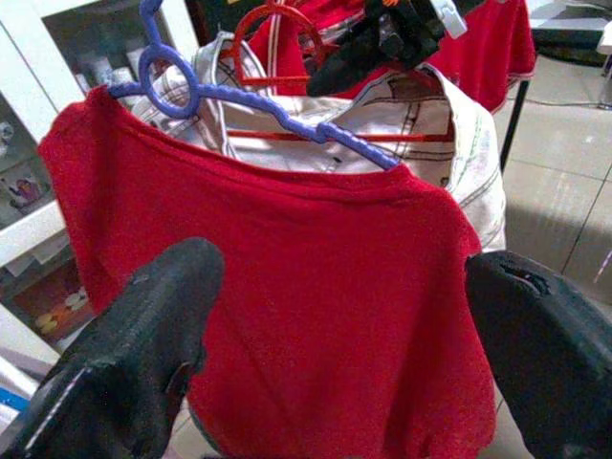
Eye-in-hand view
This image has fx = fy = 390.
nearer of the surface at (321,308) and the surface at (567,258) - The surface at (321,308)
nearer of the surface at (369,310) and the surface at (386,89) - The surface at (369,310)
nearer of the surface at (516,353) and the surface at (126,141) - The surface at (516,353)
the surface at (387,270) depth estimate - 25 cm
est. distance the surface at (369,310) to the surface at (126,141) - 20 cm
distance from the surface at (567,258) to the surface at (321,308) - 106 cm
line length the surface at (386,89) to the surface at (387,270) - 17 cm
